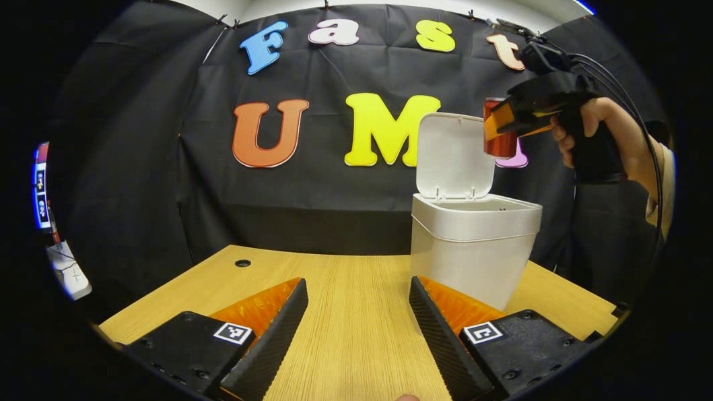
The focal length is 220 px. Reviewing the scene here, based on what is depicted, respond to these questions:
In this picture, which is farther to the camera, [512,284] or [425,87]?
[425,87]

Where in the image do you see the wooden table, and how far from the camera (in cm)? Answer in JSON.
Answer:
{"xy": [338, 322], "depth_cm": 36.5}

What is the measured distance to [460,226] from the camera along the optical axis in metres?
0.243

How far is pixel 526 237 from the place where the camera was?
0.237m

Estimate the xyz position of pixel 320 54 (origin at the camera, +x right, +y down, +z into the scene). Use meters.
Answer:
(-0.152, -0.649, 0.658)

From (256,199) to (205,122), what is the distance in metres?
0.429

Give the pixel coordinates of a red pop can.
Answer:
[499, 141]

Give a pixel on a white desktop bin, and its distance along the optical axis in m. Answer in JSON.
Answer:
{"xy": [466, 248], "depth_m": 0.245}

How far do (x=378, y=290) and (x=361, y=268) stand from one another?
13.3 cm

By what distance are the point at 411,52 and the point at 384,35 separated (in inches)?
5.97

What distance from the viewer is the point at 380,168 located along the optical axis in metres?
0.717

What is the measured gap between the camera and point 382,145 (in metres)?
0.709

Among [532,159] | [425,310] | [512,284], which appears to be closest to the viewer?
[425,310]

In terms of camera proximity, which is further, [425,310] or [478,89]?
[478,89]

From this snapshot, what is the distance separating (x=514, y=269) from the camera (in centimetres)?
25.0

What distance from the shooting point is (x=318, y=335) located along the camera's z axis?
31.8cm

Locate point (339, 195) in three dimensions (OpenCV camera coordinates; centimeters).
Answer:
(-5.7, -1.8, 72.0)

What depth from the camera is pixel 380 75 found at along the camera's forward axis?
0.680 metres

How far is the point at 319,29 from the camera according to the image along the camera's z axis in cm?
63.4

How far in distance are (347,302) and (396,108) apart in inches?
27.86
